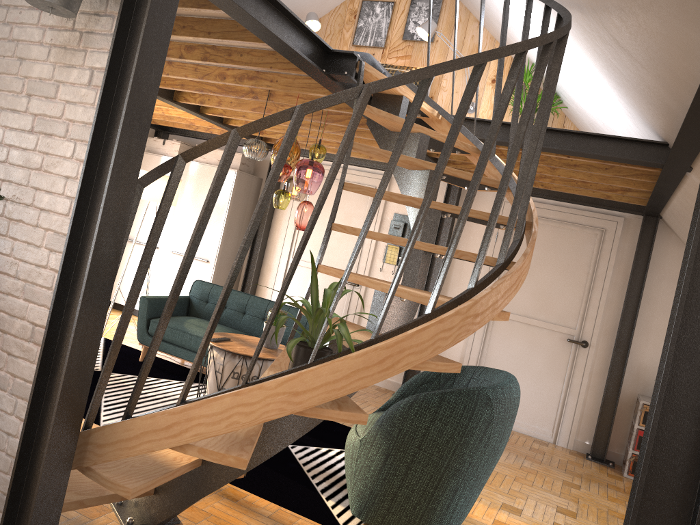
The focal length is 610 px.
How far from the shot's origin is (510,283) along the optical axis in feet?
8.53

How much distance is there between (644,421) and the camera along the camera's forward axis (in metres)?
5.32

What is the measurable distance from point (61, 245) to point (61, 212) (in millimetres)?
126

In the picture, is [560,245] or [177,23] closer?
[177,23]

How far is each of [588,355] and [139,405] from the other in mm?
4111

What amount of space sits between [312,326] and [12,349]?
116cm

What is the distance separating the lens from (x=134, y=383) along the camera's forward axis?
15.9 feet

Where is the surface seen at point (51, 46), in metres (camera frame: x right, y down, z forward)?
(-1.19, -0.76, 2.41)

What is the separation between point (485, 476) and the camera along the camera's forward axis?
3185 millimetres

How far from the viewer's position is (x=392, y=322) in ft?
9.28

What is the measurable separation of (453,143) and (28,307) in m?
1.75

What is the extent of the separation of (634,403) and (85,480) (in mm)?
4915

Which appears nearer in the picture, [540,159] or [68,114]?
[68,114]

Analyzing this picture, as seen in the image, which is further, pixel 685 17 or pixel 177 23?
pixel 177 23

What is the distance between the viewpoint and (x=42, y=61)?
7.93 ft

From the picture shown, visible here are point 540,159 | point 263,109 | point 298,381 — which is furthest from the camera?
point 263,109

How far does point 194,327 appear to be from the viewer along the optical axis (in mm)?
5325

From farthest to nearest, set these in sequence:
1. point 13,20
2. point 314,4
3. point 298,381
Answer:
point 314,4 > point 13,20 > point 298,381

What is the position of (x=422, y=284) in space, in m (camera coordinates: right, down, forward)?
(0.36, 0.24, 3.04)

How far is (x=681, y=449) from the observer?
1409 millimetres

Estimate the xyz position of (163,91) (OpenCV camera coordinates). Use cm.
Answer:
(-166, -129, 539)

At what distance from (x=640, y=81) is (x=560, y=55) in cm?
69

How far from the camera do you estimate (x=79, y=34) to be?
2350 mm
